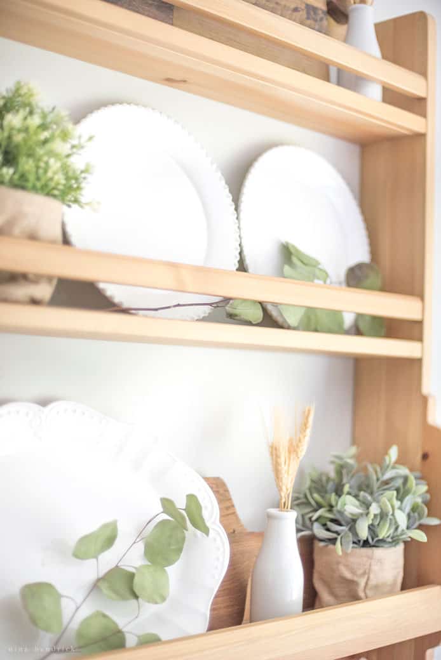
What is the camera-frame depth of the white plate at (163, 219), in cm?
112.5
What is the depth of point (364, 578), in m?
1.194
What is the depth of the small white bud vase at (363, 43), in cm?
130.2
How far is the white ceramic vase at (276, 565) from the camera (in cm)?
109.0
